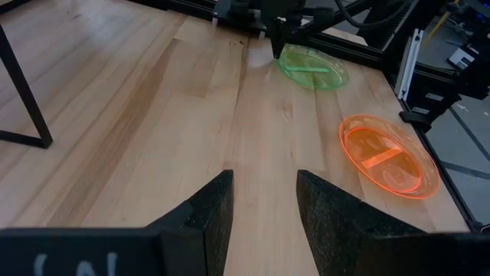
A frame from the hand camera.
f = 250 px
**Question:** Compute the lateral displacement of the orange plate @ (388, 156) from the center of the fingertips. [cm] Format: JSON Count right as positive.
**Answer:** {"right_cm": 20.8}

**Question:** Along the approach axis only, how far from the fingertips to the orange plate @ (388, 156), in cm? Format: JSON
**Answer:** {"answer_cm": 25.4}

